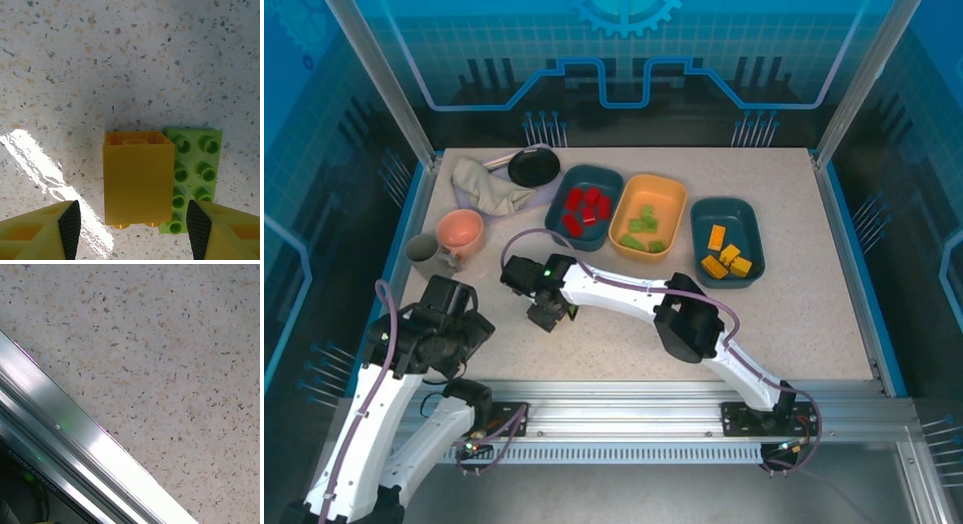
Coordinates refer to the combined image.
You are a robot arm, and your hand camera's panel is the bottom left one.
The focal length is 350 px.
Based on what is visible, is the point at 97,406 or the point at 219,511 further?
the point at 219,511

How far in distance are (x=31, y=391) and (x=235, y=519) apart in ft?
0.618

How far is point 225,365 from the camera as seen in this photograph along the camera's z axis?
9.91 inches

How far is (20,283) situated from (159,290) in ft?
0.292

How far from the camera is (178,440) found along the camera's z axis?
25.7cm

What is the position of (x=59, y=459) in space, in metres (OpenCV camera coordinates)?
(-0.051, 0.047, 0.255)

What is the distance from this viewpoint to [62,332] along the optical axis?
0.779 feet

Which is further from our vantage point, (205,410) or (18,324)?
(205,410)

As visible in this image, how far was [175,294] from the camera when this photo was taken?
24.0 cm

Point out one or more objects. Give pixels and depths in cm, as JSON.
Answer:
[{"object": "aluminium rail", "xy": [67, 434], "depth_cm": 25.2}]

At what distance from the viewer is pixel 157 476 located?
0.260m

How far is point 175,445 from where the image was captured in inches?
10.15

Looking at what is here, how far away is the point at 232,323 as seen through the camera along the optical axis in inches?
9.73

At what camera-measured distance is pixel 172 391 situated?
9.87 inches

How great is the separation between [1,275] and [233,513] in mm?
241

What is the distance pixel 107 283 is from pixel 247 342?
0.109m

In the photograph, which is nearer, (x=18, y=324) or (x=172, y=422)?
(x=18, y=324)

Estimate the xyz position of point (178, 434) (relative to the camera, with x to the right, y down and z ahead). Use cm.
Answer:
(3.7, 3.1, 25.6)
